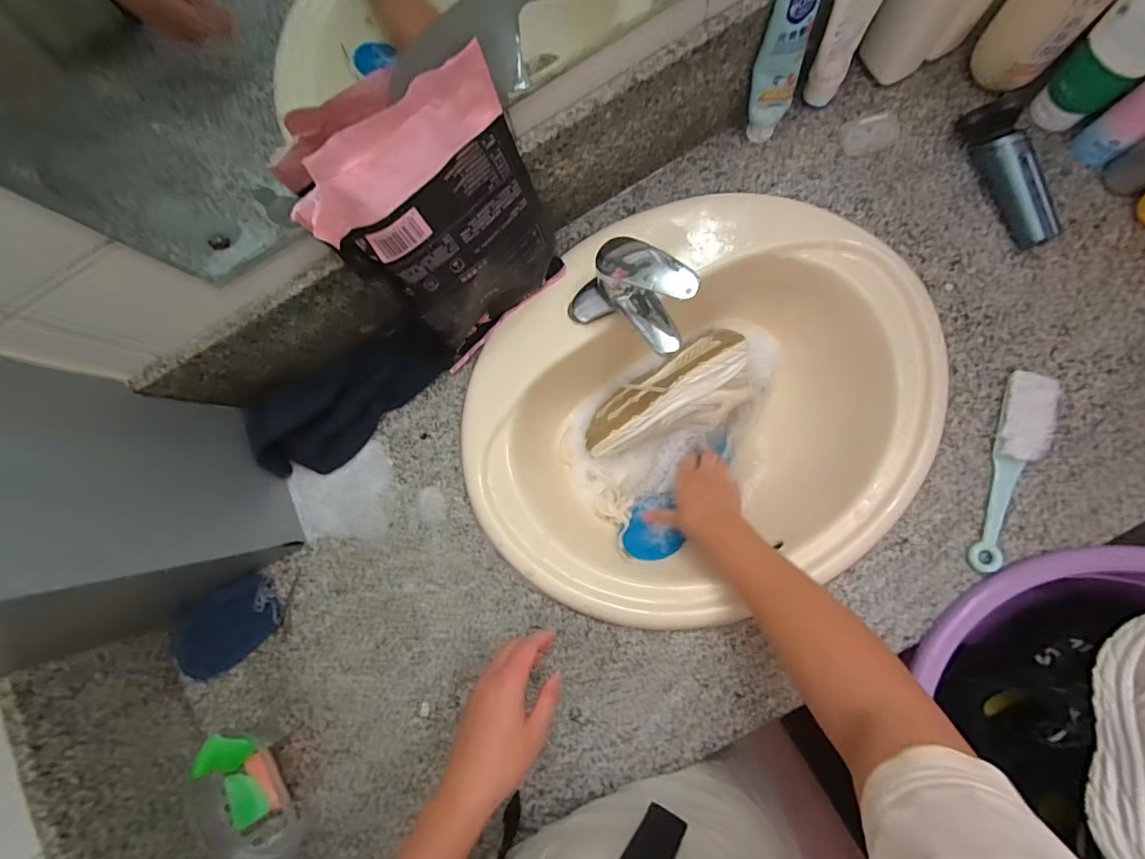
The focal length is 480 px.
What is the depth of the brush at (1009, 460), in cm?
47.7
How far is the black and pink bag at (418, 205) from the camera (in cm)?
46.4
